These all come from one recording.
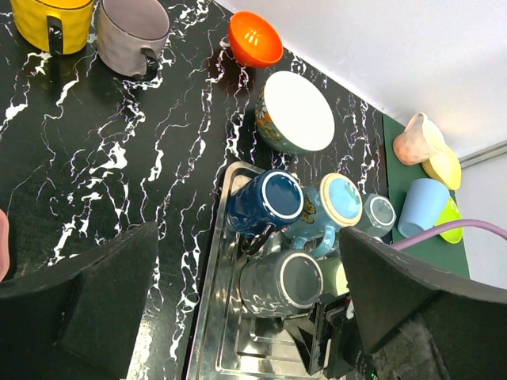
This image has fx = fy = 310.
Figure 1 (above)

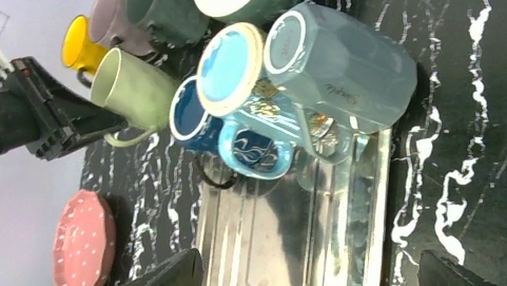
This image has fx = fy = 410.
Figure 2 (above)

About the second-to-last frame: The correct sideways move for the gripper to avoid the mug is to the right.
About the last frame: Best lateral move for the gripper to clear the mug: left.
